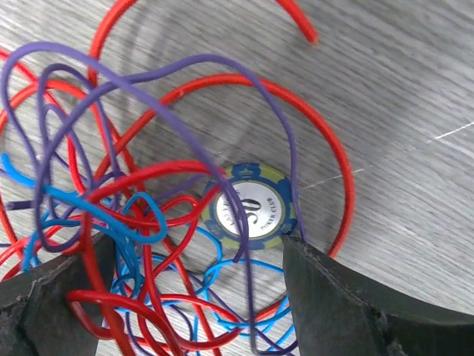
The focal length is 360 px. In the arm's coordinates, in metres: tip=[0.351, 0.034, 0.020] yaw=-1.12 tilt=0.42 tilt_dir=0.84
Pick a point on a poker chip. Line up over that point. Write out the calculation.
Poker chip: at (261, 183)
Where the gripper would land: (201, 232)
Error right in the picture: about 0.024 m
Error up in the picture: about 0.026 m
Picture right, in the arm's axes = (cos(yaw), sin(yaw)) = (cos(-1.12), sin(-1.12)) = (0.436, -0.900)
Picture up, in the arm's axes = (-sin(yaw), cos(yaw)) = (0.900, 0.436)
Move = error right * picture right + error up * picture up = 0.024 * (0.436, -0.900) + 0.026 * (0.900, 0.436) = (0.034, -0.010) m
Goal = tip + move = (0.351, 0.034) + (0.034, -0.010) = (0.385, 0.024) m
Distance to move = sqrt(0.034^2 + (-0.010)^2) = 0.035 m
Lined up already (within 0.02 m)? 0.035 >= 0.02, so no
